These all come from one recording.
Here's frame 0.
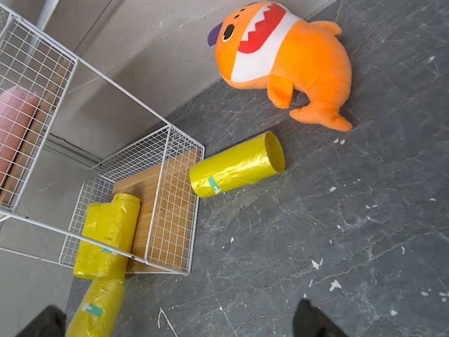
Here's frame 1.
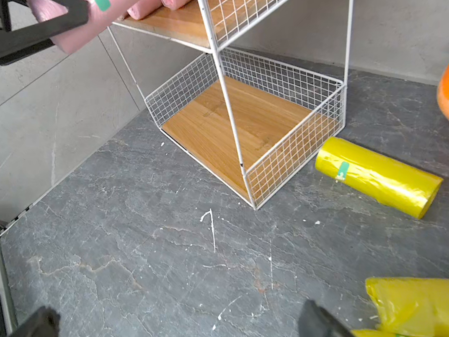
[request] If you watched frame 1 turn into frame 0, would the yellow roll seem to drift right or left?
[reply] left
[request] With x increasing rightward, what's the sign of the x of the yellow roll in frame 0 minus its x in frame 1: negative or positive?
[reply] negative
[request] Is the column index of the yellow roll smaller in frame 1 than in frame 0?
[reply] no
